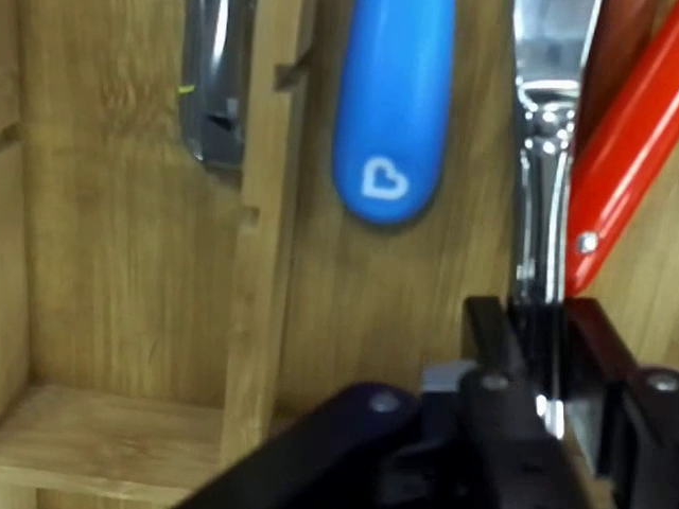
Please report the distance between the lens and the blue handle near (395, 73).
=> 15.5 centimeters or so.
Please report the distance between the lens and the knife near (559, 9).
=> 14.6 centimeters or so.
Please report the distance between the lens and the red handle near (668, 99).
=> 15.2 centimeters or so.
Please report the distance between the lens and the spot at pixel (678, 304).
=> 18.8 centimeters or so.
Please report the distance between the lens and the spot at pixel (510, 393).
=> 12.2 centimeters or so.
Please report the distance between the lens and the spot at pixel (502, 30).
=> 16.3 centimeters or so.
